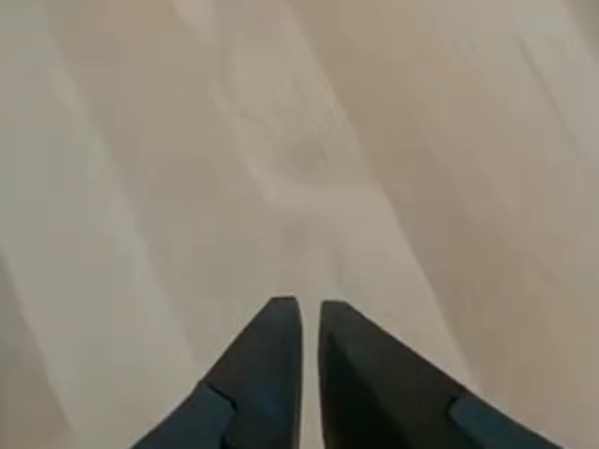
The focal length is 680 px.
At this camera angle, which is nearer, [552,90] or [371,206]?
[371,206]

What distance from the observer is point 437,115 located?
28.7cm

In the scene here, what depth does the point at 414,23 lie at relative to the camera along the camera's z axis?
29.6cm

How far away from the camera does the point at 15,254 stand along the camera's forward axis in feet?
0.724

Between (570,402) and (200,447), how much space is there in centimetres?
24.2

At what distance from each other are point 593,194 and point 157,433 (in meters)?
0.276

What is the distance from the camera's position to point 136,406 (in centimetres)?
22.0

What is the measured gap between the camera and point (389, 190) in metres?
0.271

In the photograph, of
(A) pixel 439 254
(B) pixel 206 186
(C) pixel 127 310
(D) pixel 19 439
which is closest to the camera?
(D) pixel 19 439

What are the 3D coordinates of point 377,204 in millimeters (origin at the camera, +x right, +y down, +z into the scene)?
(30, -8, 267)

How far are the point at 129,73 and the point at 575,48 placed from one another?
0.205 metres

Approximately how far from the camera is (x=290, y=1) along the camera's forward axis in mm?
280

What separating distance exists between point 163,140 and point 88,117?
0.093 ft

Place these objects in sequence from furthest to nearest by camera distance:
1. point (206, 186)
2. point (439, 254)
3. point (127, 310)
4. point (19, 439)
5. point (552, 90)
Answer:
point (552, 90), point (439, 254), point (206, 186), point (127, 310), point (19, 439)

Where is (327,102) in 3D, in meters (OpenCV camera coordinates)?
(0.011, -0.049, 0.273)

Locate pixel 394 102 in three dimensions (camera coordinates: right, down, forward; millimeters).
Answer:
(38, -50, 282)

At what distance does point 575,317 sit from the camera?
11.03 inches

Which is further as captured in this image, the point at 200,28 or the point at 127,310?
the point at 200,28

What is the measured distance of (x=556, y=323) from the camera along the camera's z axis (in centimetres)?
27.7

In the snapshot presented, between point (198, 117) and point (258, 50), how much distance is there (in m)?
0.040

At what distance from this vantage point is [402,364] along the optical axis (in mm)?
83

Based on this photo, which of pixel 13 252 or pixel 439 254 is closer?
pixel 13 252
